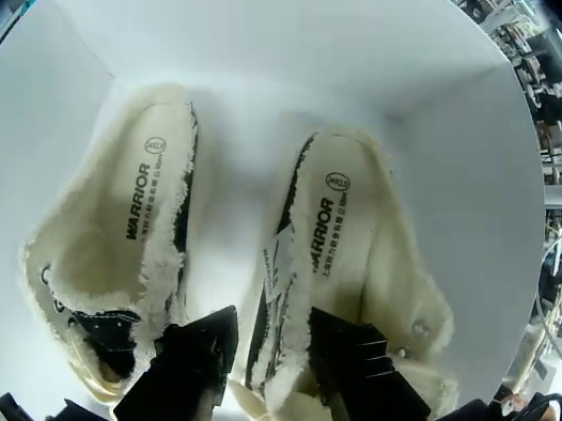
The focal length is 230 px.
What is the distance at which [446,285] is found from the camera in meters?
0.204

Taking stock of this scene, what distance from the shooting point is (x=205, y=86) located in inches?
8.20

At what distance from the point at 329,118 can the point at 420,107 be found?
15.6 cm

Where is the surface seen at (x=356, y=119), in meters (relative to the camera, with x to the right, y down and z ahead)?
(0.084, -0.101, 0.227)

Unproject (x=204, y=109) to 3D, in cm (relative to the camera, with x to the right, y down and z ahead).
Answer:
(-7.5, -10.3, 20.3)

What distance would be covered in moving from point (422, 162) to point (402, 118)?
0.061 metres

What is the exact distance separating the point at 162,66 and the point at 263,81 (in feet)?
0.404

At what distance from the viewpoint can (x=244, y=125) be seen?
20.7 cm

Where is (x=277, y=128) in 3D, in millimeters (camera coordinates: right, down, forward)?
(-3, -80, 211)

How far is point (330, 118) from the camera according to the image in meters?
0.223

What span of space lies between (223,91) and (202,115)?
0.123 ft

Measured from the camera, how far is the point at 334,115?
0.736 ft

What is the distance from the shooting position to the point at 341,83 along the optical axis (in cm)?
23.4

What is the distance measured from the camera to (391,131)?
231 mm

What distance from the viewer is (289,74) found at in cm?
22.4

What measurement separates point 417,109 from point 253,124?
0.226 metres

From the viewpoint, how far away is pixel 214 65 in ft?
0.694

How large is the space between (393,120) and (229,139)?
0.634ft
